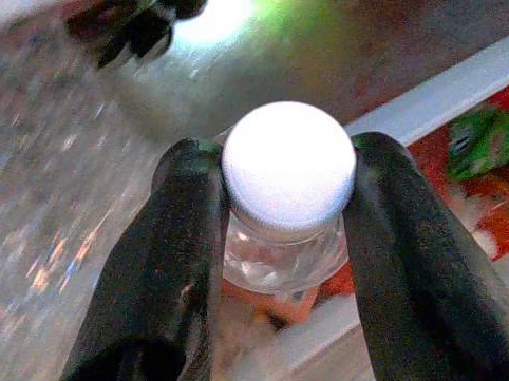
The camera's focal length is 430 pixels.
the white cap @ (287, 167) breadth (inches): 1.1
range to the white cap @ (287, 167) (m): 0.090
